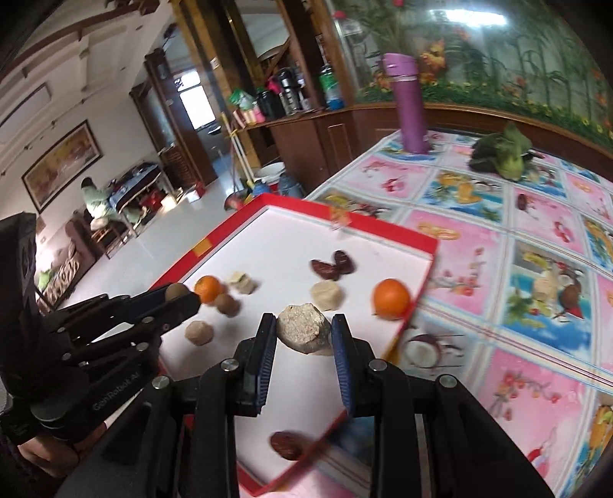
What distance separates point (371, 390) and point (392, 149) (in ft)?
1.671

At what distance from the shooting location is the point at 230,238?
32.7 cm

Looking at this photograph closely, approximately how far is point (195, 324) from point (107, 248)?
3.984 metres

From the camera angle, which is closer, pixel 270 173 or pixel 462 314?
pixel 462 314

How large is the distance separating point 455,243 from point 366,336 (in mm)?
151

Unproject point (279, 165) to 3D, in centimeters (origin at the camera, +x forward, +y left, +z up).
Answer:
(184.5, 20.4, 77.4)

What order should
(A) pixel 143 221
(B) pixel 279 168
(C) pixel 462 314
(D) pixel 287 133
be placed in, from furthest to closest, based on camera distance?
(A) pixel 143 221
(B) pixel 279 168
(D) pixel 287 133
(C) pixel 462 314

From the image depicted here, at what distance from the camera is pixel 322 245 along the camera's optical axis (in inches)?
10.75

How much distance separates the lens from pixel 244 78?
1565mm

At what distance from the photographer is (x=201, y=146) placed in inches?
122.19

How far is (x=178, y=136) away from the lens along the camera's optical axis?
283.6cm

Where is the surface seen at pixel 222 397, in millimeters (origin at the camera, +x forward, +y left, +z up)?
(61, 25, -43)

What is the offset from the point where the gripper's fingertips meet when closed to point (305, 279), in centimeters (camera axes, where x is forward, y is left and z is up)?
(11.2, 0.0, 1.6)

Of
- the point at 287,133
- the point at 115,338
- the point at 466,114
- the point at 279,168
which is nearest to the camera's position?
the point at 115,338

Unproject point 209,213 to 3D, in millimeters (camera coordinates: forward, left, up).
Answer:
(2447, 1048, 505)

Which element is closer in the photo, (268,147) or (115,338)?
(115,338)

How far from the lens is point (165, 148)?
11.411ft

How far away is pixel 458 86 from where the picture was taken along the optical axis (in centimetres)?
77.6

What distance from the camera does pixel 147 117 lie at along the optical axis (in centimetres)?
324.1

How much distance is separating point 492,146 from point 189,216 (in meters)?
2.920

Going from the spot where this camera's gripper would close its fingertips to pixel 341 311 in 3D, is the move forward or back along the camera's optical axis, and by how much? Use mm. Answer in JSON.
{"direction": "forward", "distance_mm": 74}

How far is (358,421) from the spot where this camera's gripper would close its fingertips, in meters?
0.087

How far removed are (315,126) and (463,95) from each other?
2.952 ft

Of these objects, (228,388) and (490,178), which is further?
(490,178)

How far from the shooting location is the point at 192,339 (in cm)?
20.2

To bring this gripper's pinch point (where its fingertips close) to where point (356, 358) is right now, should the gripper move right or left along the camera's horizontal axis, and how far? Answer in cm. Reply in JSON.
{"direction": "right", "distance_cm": 1.9}

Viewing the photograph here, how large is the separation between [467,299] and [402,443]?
0.182m
